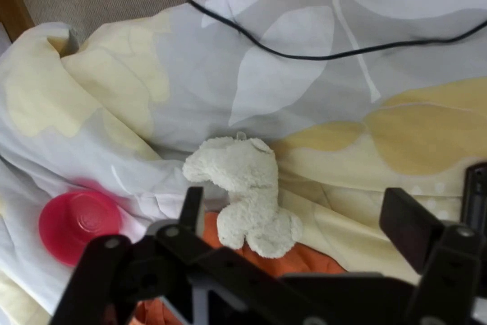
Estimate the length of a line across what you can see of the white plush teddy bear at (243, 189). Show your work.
True span ≈ 17.5 cm
Edges: (215, 138), (279, 256)
Apparent span = √((279 - 215)² + (256 - 138)²) = 134 px
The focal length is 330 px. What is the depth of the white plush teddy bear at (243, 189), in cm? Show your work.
Depth = focal length · true span / apparent span = 330 · 17.5 / 134 = 43.1 cm
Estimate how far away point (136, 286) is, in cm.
11.2
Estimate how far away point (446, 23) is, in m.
0.377
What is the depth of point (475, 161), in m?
0.421
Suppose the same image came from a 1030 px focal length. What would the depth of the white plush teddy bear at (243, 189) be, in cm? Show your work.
Depth = focal length · true span / apparent span = 1030 · 17.5 / 134 = 134.5 cm
